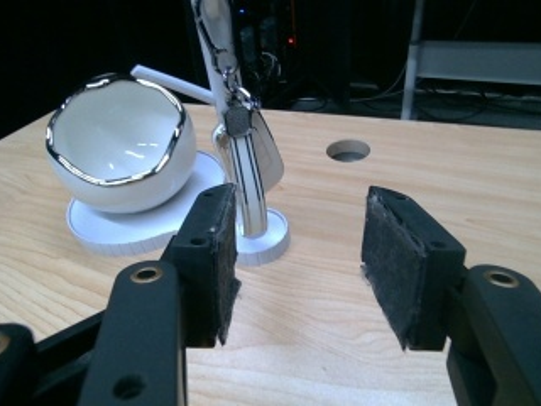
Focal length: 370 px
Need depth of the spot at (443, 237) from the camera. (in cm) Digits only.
7.6
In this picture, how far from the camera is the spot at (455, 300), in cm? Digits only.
7.2
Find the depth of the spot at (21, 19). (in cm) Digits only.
105.0
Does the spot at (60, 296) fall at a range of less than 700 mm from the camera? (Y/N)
Y.
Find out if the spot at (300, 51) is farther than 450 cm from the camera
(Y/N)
N.
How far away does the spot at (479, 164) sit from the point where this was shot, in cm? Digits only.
37.0
